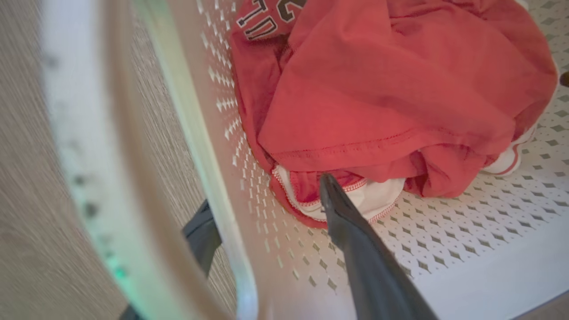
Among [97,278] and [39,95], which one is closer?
[39,95]

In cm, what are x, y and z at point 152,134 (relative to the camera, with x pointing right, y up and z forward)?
(-12.0, 1.7, 19.9)

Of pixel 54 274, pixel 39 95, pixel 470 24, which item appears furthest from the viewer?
pixel 54 274

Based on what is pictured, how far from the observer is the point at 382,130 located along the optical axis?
0.452ft

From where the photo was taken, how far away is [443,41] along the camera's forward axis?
12.7 centimetres

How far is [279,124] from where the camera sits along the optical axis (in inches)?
5.63

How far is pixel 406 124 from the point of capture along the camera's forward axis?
13.6 centimetres

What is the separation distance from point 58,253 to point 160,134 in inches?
6.60

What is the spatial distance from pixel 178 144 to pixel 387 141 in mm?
178

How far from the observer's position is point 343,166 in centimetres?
14.7

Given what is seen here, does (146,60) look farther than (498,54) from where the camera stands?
Yes

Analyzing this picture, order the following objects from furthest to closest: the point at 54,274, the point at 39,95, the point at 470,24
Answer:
the point at 54,274, the point at 39,95, the point at 470,24

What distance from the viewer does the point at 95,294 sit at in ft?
0.754

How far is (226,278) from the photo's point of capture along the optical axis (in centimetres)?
24.1

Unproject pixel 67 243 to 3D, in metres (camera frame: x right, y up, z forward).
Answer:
(-0.218, -0.092, 0.209)

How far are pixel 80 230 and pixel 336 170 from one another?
25.2cm

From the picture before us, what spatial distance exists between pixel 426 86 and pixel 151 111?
20.9cm

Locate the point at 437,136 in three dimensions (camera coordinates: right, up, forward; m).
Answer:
(0.100, 0.011, 0.140)

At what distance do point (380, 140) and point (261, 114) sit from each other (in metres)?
0.082

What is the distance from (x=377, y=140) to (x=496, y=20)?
0.125 m

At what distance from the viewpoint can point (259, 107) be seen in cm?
15.3

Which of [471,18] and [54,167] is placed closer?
[471,18]

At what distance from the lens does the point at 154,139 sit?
20.0 centimetres
